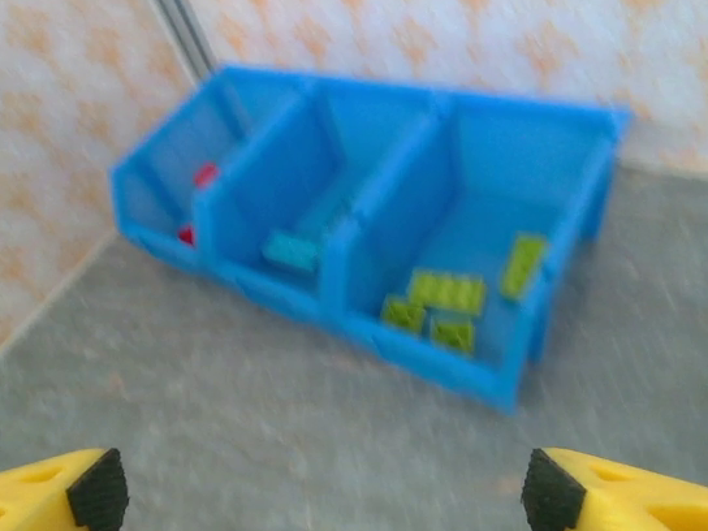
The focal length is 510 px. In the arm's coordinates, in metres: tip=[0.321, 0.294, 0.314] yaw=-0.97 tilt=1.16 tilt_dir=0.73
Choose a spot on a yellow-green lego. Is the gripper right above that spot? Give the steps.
Yellow-green lego: at (400, 314)
Going straight down, the gripper lands: below the picture
Error right in the picture ~ -0.013 m
Error up in the picture ~ 0.226 m
Picture right, in the arm's axes = (cos(yaw), sin(yaw)) = (cos(-0.97), sin(-0.97)) = (0.565, -0.825)
Picture up, in the arm's axes = (-sin(yaw), cos(yaw)) = (0.825, 0.565)
Move = error right * picture right + error up * picture up = -0.013 * (0.565, -0.825) + 0.226 * (0.825, 0.565) = (0.179, 0.138) m
Goal = tip + move = (0.321, 0.294) + (0.179, 0.138) = (0.500, 0.432) m
Length of the move = sqrt(0.179**2 + 0.138**2) = 0.226 m
Lined up (within 0.02 m)? 0.226 >= 0.02, so no
